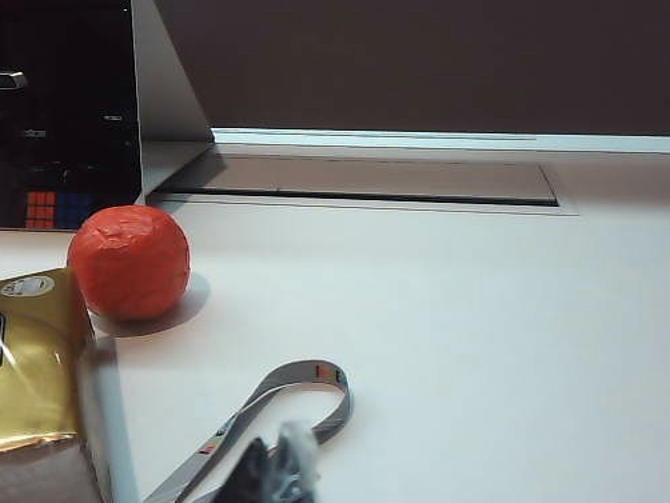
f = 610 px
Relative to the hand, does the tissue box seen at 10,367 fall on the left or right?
That's left.
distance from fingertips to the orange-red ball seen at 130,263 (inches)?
Close to 11 in.
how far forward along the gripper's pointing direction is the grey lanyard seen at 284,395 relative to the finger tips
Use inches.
Close to 7 in.
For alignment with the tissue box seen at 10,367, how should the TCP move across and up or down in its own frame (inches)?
The sideways and vertical offset from the gripper's axis to the tissue box seen at 10,367 is 5 in left and 4 in down.
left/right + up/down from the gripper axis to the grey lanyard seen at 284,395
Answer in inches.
Aligning the claw with the grey lanyard seen at 284,395 in the gripper's frame takes 1 in left and 7 in down.
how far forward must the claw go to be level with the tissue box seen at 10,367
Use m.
Roughly 0.12 m ahead of the tips.
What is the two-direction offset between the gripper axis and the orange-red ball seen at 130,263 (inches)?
The gripper should go 4 in left and 5 in down.
